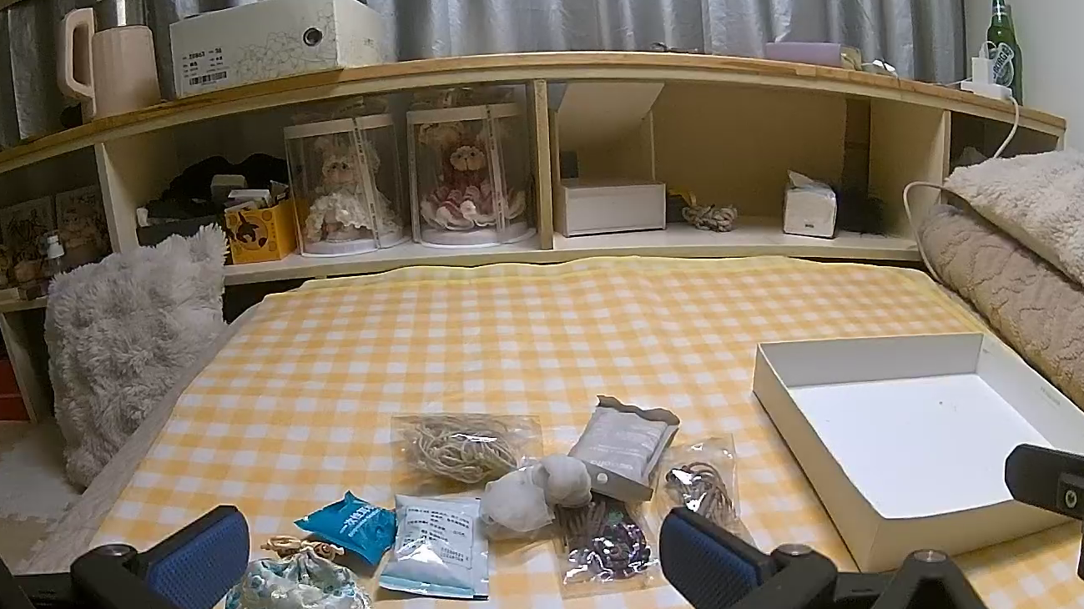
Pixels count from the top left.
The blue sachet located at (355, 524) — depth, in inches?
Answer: Approximately 16.0 in.
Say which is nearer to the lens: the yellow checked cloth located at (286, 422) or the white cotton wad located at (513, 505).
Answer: The white cotton wad, it seems.
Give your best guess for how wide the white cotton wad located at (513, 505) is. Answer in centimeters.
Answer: 4.5 cm, roughly.
